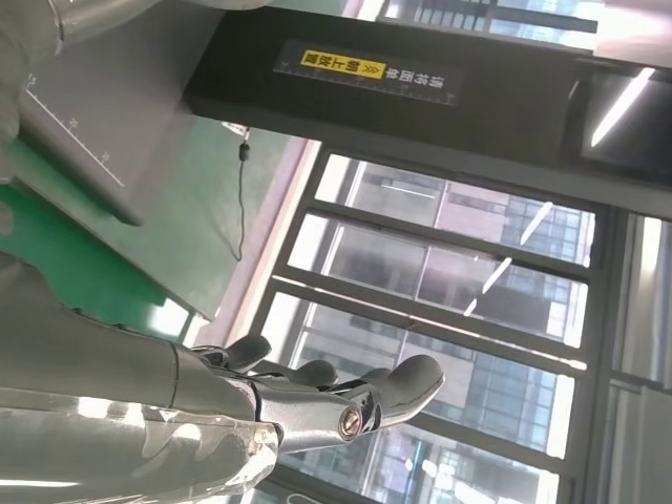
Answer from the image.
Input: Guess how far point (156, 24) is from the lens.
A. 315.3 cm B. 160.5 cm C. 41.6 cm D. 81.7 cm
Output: C.
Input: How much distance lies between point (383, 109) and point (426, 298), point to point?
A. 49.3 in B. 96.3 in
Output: B.
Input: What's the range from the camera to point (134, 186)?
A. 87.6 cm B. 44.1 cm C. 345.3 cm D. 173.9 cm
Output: B.
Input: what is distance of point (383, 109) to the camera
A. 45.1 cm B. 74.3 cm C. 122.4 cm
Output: A.
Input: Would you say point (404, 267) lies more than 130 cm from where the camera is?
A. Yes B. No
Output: A.
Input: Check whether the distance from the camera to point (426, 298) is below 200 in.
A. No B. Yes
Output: B.
